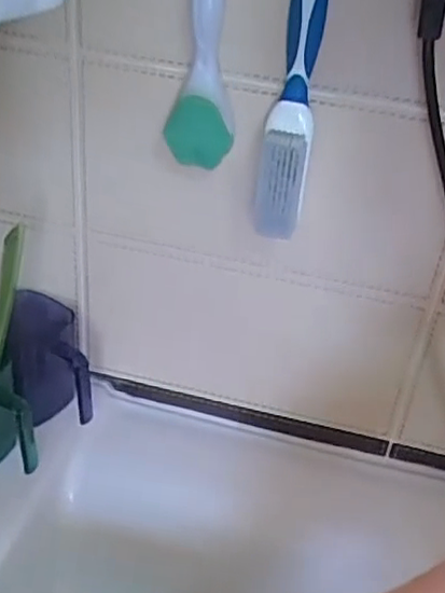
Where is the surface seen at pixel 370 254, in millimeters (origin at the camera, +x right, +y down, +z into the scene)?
(115, -32, 553)

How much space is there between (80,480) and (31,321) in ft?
0.497

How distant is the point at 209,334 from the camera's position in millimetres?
643

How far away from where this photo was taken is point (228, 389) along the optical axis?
2.197 ft

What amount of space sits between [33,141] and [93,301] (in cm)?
15.2

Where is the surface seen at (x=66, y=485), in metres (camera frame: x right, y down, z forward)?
(-0.142, 0.172, 0.640)

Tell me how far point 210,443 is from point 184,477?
4.0 cm

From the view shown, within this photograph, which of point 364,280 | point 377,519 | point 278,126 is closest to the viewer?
point 278,126

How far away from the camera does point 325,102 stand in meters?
0.503

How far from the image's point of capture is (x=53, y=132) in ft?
1.891

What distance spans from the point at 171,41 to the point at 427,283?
0.387m

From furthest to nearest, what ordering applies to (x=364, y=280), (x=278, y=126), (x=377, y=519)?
(x=377, y=519)
(x=364, y=280)
(x=278, y=126)

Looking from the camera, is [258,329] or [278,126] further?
[258,329]

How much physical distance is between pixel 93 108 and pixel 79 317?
0.201 meters

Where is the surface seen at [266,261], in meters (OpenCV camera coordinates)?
(0.036, -0.028, 0.581)

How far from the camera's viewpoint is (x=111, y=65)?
0.533 meters

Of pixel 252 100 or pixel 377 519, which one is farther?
pixel 377 519

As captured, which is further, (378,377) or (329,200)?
(378,377)

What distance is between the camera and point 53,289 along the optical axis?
0.654m

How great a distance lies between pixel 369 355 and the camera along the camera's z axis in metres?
0.612

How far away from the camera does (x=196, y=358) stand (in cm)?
66.2

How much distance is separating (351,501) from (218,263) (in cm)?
25.6

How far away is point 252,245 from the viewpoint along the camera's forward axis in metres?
0.587
